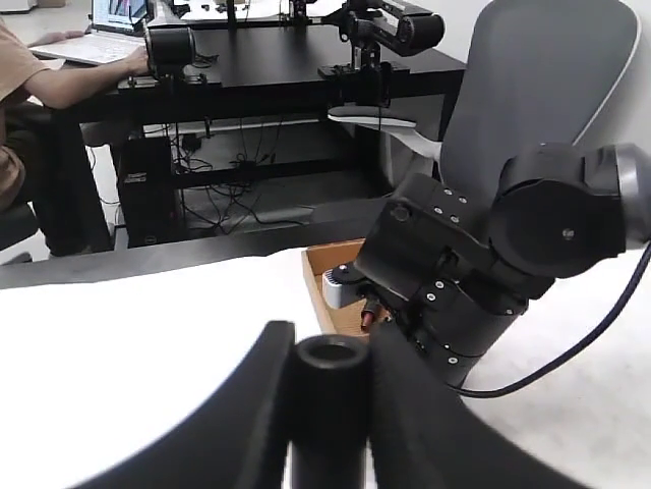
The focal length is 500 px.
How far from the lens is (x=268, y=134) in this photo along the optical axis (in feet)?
8.719

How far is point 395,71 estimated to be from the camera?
1414 mm

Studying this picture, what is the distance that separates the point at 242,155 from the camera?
2.527 meters

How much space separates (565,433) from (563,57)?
82.8cm

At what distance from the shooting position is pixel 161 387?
47.1cm

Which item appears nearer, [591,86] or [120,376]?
[120,376]

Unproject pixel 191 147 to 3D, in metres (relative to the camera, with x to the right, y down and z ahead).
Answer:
(-0.731, -0.410, 2.730)

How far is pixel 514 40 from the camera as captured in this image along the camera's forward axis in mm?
1159

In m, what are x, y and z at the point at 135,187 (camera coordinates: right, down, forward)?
(-0.605, -0.110, 1.602)

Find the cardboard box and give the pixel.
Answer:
(323, 295)

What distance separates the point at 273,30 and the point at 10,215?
1162 millimetres

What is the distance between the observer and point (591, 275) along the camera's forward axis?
0.626m

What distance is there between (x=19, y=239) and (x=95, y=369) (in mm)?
1050

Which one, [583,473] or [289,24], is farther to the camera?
[289,24]

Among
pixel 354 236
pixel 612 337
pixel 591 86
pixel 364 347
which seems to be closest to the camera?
pixel 364 347

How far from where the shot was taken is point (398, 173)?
216.9cm

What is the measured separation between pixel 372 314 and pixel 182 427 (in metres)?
0.452

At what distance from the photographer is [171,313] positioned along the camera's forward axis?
560 mm
